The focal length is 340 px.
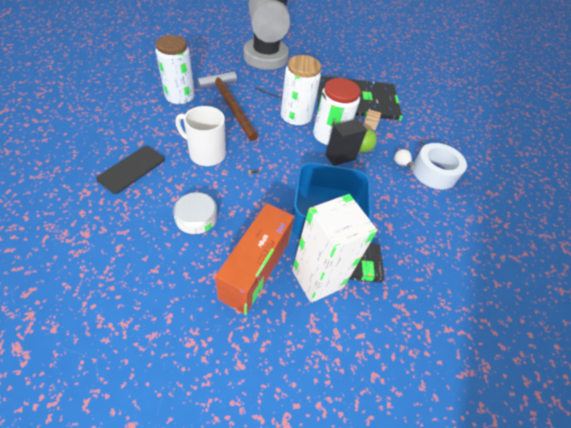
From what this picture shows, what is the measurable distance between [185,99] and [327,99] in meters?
0.39

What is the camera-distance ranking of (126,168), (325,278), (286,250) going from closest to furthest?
(325,278) → (286,250) → (126,168)

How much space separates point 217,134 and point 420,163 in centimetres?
48.0

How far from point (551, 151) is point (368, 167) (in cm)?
54.4

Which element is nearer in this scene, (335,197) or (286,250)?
(286,250)

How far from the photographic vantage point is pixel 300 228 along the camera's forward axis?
66.8cm

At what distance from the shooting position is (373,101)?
3.232 ft

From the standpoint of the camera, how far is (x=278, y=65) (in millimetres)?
1047

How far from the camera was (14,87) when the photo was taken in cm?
87.6

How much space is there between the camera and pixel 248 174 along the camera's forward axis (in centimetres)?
78.1

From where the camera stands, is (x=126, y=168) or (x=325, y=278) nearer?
(x=325, y=278)

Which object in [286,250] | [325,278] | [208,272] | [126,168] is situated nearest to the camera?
[325,278]

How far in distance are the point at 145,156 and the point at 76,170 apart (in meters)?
0.15

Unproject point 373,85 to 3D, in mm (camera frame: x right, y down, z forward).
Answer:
(267, -392, 1036)

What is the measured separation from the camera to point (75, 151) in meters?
0.77

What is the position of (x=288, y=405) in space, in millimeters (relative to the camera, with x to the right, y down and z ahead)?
(5, 290, 510)

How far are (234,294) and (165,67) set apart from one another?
0.60 metres

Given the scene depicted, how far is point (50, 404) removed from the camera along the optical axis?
0.47m

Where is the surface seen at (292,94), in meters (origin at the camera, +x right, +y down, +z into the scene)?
(0.016, -0.294, 0.831)

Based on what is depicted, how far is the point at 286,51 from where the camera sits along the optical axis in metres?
1.06

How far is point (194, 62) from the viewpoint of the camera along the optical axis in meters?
1.03

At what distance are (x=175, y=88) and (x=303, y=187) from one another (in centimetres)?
42.8
